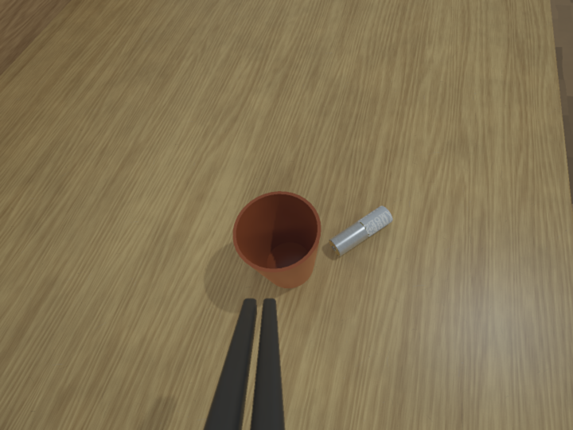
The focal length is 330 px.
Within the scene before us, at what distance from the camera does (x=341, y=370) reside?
0.306 metres

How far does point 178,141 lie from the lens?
473mm

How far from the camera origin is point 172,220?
0.410 meters

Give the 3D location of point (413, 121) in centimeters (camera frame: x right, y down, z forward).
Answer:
(16.6, -12.2, 43.2)

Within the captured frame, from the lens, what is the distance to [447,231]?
35.5cm

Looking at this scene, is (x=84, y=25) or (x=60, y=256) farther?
(x=84, y=25)

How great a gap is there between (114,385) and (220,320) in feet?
0.388

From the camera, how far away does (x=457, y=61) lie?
18.60 inches

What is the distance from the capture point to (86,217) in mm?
430

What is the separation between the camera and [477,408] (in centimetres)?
27.8

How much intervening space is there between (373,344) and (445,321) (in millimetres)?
71

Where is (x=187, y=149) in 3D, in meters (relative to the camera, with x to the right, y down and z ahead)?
(-0.139, -0.092, 0.463)

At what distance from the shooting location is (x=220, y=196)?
0.418 meters

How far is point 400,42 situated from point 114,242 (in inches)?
19.63

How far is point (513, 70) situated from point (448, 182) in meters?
0.211

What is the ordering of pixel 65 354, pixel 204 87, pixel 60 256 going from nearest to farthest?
pixel 65 354 → pixel 60 256 → pixel 204 87

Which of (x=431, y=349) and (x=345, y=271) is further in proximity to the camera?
(x=345, y=271)
